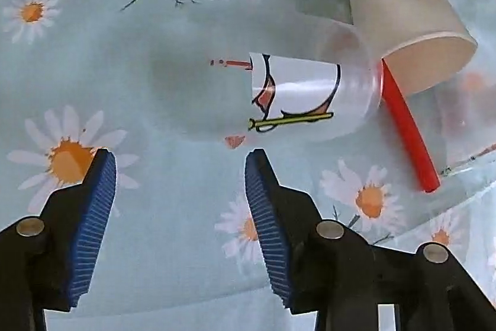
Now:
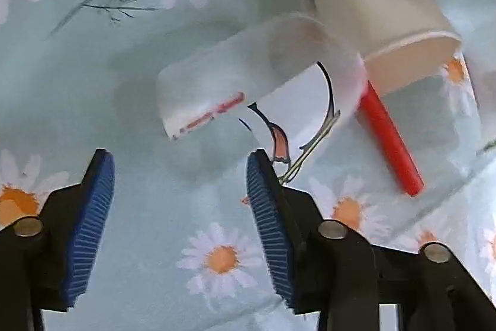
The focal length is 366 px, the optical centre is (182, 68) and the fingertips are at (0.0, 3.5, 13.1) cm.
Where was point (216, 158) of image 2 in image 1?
[256, 133]
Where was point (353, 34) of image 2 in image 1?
[379, 34]
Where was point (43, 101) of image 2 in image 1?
[109, 66]
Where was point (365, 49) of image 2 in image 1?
[388, 46]
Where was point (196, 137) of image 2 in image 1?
[240, 113]
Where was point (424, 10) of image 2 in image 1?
[443, 16]
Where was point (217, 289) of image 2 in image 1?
[250, 255]
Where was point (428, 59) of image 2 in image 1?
[447, 66]
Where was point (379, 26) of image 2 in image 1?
[402, 28]
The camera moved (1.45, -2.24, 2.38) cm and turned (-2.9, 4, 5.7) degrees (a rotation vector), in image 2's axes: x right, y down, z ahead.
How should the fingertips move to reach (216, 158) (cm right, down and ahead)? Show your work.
Same point in image 1: (256, 133)
Lens distortion: small
Without the rotation = (256, 133) rotated by (2.9, -4, -5.7) degrees = (234, 107)
Shift in y = 107 − 158 = -51 px
Pixels from centre = 107 − 68 = 39 px
Depth = (focal length × move down − pixels from centre × move ahead) ÷ shift = (366 × (-2.24) − 39 × 2.38) ÷ (-51) = (-819.84 − 92.82) ÷ (-51) = -912.66 ÷ (-51) = 17.9 cm
Right of the camera = (x − centre x) × depth ÷ focal length = (216 − 182) × 17.9 ÷ 366 = 1.7 cm
Down from the camera = (y − centre y) × depth ÷ focal length = (158 − 68) × 17.9 ÷ 366 = 4.4 cm
Offset = (right, down, depth) − fingertips = (1.7, 4.4, 17.9) − (0.0, 3.5, 13.1) = (1.7, 0.9, 4.8) cm
Would the fingertips close on that exact spot? no
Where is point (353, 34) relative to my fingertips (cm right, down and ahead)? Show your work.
Same point in image 1: (379, 34)
Lens distortion: too large to triangulate
Depth by eye ≈ 14.9 cm
Right of the camera ≈ 7.5 cm
Down from the camera ≈ -1.5 cm
Offset = (right, down, depth) − fingertips = (7.5, -1.5, 14.9) − (0.0, 3.5, 13.1) = (7.5, -5.0, 1.8) cm
Would the fingertips close on that exact spot? no
